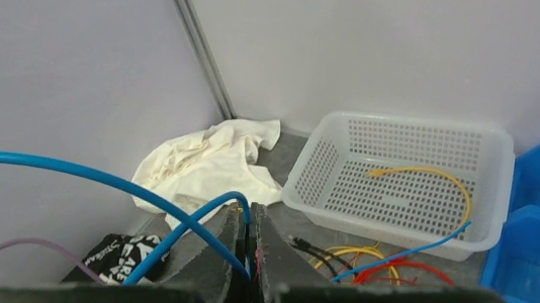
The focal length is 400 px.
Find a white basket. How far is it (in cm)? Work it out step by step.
Location: (408, 209)
Endpoints: (302, 151), (508, 202)
Size in the image = √((508 − 302)² + (202 − 151)²) = 212 px
Real size ≈ 35.6 cm
Distance = focal length × real size / size in the image = 400 × 35.6 / 212 = 67.2 cm
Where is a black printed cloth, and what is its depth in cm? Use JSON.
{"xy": [117, 255], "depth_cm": 80.3}
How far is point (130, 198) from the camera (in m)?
0.953
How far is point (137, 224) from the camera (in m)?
0.935
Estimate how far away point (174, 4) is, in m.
0.914
